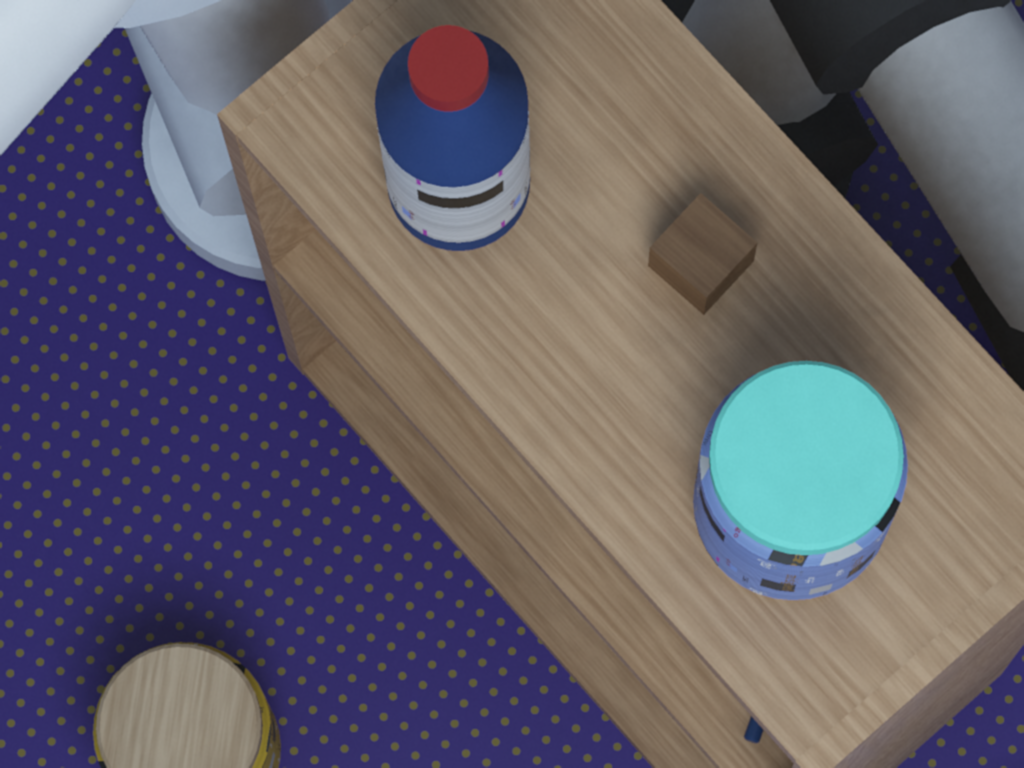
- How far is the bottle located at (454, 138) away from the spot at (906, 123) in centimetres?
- 41 cm
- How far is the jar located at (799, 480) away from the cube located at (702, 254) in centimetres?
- 14 cm
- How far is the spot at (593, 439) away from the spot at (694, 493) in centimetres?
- 5 cm
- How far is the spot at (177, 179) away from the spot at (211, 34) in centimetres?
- 33 cm
